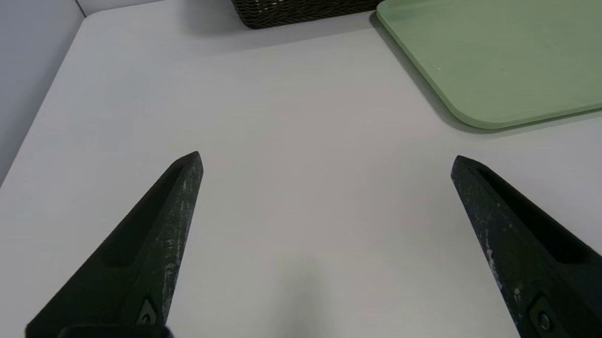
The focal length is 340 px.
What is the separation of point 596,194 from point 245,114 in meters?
0.300

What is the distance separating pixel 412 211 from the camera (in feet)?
0.824

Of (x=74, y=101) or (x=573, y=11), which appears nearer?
(x=74, y=101)

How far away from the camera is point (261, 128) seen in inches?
12.85

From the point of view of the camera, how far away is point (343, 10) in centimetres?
46.1

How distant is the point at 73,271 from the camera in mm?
239

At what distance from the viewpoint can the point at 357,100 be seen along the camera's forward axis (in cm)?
34.3

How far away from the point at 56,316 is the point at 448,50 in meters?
0.420

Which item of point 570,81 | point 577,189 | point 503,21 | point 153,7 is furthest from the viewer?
point 153,7

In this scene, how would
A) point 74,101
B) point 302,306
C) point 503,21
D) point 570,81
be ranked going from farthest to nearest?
point 503,21
point 74,101
point 570,81
point 302,306

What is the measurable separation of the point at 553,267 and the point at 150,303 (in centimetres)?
9.1

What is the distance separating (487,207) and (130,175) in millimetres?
287

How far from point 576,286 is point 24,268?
319 mm

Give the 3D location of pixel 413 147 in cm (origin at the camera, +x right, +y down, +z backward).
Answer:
(9.8, -1.9, -29.4)

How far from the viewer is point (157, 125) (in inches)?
13.43

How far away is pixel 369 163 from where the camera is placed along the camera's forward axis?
11.26 inches

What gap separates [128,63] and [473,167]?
44.2 cm

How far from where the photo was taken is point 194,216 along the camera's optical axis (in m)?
0.263

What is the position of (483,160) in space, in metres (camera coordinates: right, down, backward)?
(0.151, -0.007, -0.278)

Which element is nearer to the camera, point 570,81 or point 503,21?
point 570,81

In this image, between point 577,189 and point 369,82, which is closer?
point 577,189

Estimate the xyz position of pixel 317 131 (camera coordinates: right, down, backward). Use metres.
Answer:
(0.015, -0.035, -0.317)

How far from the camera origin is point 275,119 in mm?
333
